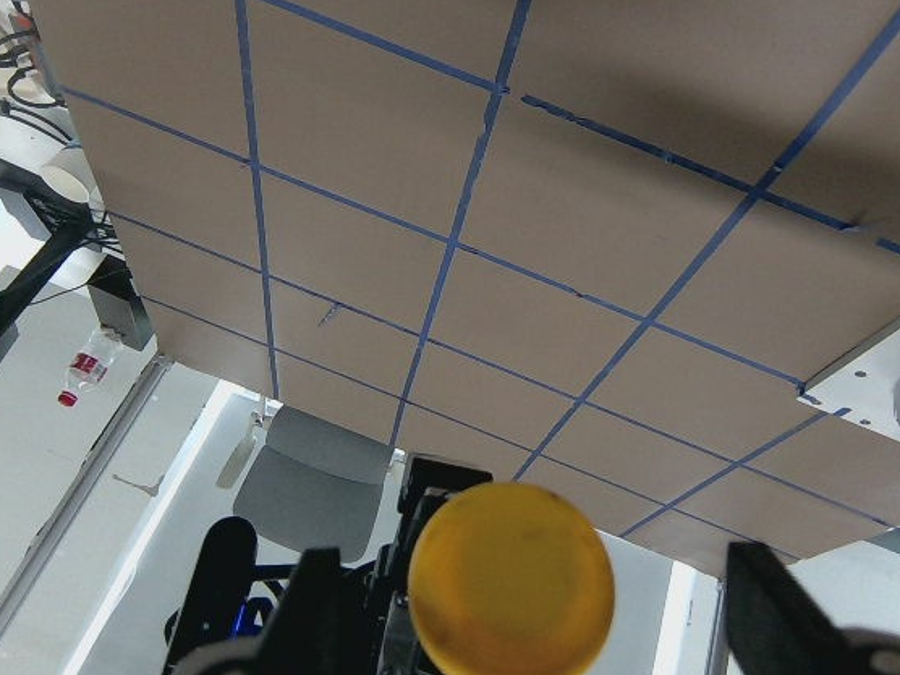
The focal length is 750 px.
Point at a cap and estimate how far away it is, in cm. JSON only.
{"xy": [512, 583], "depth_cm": 14.5}
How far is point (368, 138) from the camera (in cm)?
75.2
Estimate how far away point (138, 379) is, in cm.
145.0
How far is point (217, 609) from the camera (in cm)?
30.7
